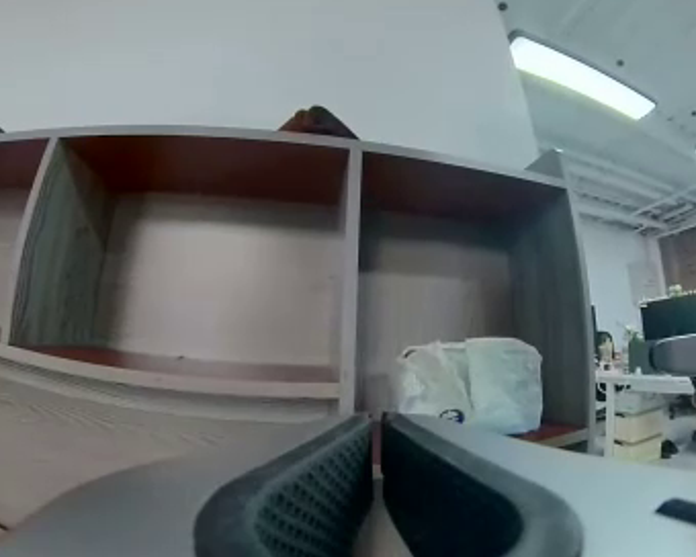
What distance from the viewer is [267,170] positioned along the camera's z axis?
0.996 feet

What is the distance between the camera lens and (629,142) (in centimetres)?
235.5

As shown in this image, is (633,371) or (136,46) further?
(633,371)

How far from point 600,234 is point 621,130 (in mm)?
2161

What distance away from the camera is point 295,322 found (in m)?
0.354

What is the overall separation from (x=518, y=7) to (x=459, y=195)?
202.5cm

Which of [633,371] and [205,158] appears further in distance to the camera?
[633,371]

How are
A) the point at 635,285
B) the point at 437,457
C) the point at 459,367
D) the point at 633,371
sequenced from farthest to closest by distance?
the point at 635,285, the point at 633,371, the point at 459,367, the point at 437,457

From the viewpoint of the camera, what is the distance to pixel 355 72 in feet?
1.431

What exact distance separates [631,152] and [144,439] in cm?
435.1

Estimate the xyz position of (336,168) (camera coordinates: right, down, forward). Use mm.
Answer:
(-12, -109, 297)

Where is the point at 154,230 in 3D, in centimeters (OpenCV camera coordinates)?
(-23.8, -5.7, 34.9)

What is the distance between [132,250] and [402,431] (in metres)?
0.384

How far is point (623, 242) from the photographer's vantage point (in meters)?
3.936

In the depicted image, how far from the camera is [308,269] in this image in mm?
367

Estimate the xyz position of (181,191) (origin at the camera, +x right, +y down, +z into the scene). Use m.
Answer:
(-0.205, -0.104, 0.349)

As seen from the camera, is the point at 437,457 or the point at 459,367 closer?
the point at 437,457

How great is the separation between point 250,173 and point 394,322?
236mm

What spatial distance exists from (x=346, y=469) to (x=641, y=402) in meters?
2.821

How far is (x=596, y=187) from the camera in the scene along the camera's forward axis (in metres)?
3.202

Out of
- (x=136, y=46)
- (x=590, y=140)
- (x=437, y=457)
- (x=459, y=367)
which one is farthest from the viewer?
(x=590, y=140)

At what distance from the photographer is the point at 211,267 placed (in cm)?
35.2

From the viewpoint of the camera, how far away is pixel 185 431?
0.310 meters
